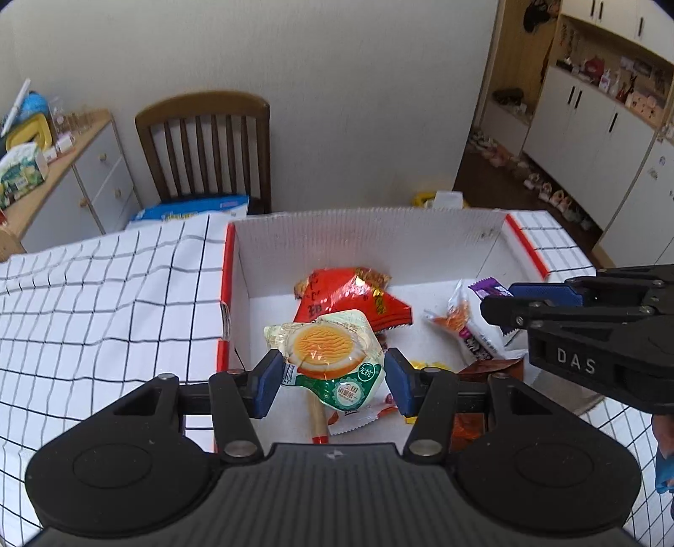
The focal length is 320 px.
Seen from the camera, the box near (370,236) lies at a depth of 29 cm.
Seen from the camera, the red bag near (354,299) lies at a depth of 25 cm.
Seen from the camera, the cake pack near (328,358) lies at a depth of 14 cm.
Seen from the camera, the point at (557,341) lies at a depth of 10 cm.
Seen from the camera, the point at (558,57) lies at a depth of 135 cm.
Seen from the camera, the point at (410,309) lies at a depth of 26 cm.
